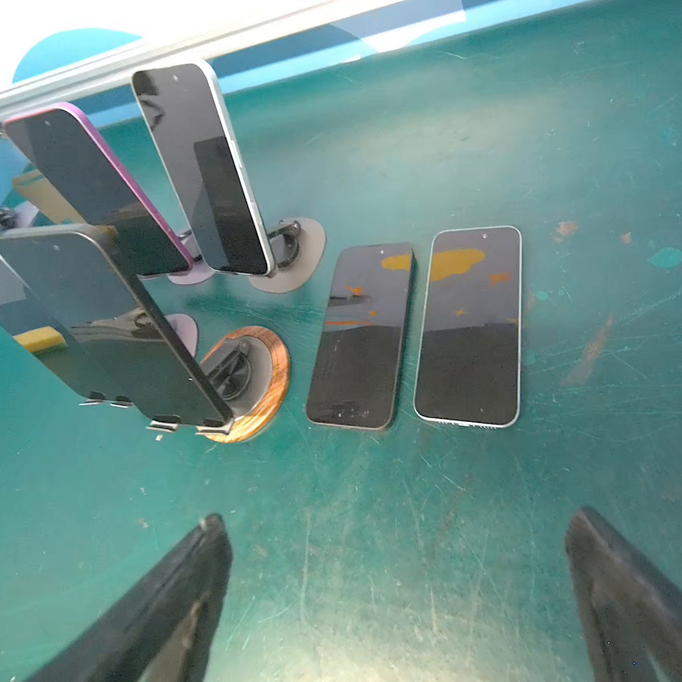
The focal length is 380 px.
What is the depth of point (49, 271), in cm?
19.9
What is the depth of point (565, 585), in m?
0.206
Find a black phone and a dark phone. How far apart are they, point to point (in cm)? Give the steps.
Black phone: at (359, 358), depth ≈ 29.8 cm
Dark phone: at (55, 136), depth ≈ 28.0 cm
Gap in the image plane ≈ 27.0 cm
Depth gap = 29.8 − 28.0 = 1.8 cm
Distance = √(gap in the image plane² + depth gap²) = √(27.0² + 1.8²) = 27.1 cm
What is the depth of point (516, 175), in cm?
33.7
